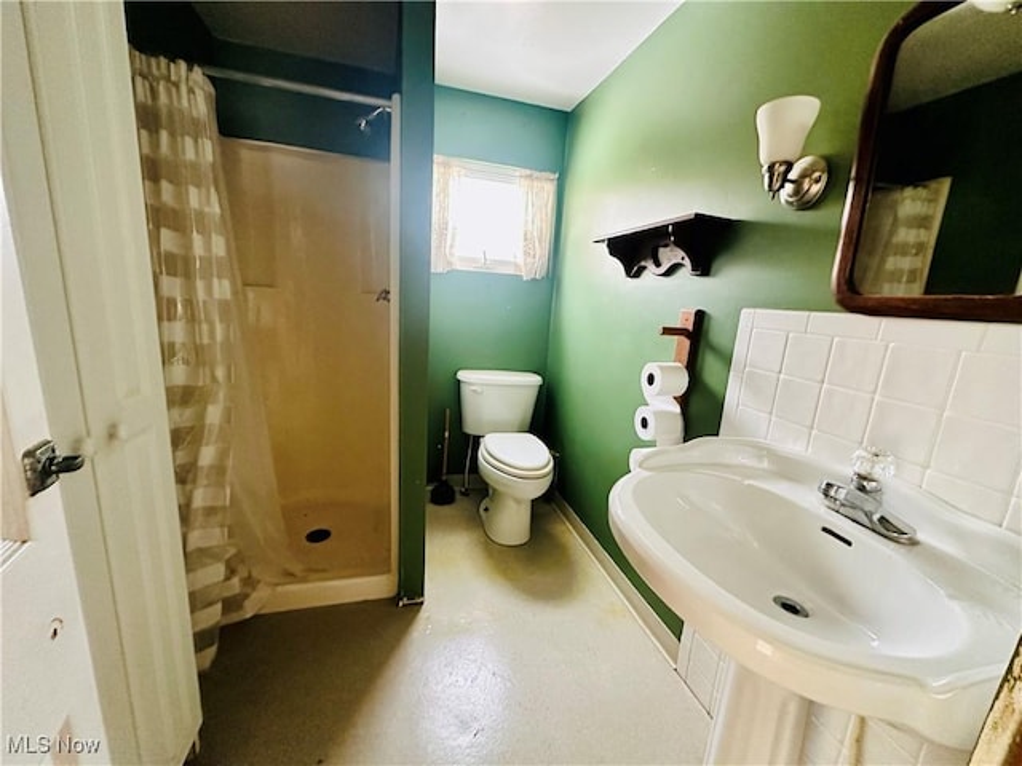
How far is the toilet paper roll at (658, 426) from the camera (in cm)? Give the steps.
Opposite edges: (633, 423), (684, 423)
Physical size ~ 16.8 cm
Apparent size = 684 - 633 = 51 px
Focal length ~ 400 px
Depth = focal length * physical size / apparent size = 400 * 16.8 / 51 = 131.8 cm
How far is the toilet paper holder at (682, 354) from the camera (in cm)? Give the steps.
Opposite edges: (701, 309), (684, 413)
Physical size ~ 35.5 cm
Apparent size = sqrt((701 - 684)**2 + (413 - 309)**2) = 105 px
Depth = focal length * physical size / apparent size = 400 * 35.5 / 105 = 135.2 cm
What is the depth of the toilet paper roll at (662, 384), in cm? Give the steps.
Opposite edges: (640, 381), (689, 381)
Physical size ~ 16.0 cm
Apparent size = 689 - 640 = 49 px
Depth = focal length * physical size / apparent size = 400 * 16.0 / 49 = 130.6 cm
